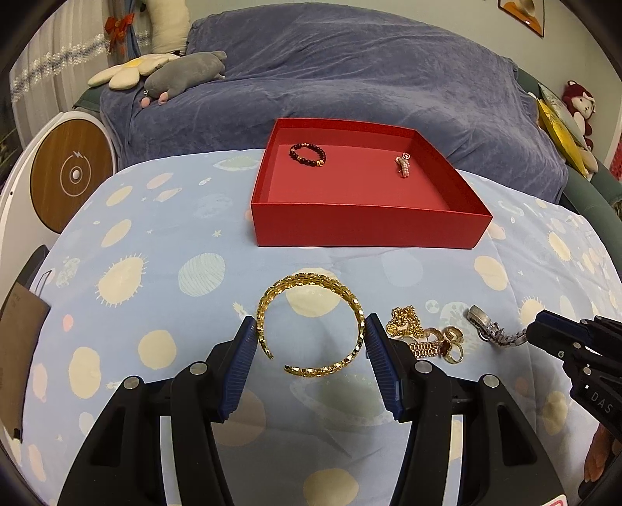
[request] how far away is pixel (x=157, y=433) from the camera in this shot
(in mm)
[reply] Approximately 53 millimetres.
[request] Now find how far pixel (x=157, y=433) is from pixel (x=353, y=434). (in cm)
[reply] Roughly 11.9 centimetres in a straight line.
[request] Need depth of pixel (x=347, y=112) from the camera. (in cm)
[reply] Its depth is about 67.3 centimetres.
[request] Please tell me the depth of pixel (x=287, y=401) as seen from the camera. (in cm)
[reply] It's roughly 13.9 centimetres from the lens.
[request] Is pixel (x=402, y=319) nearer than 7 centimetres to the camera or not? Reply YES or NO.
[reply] NO
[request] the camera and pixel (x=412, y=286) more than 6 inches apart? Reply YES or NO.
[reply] YES
